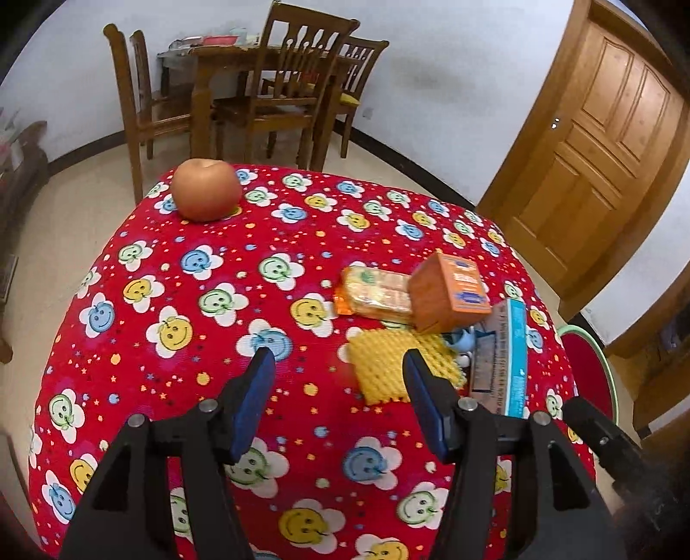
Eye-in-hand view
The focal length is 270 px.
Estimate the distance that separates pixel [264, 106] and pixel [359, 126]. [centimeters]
~128.8cm

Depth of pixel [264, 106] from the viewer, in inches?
The depth is 34.4in.

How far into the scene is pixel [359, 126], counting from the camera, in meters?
Approximately 1.922m.

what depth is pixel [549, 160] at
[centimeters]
114.9cm.

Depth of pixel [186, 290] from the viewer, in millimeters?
About 189mm.

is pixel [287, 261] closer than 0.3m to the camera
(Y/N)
Y

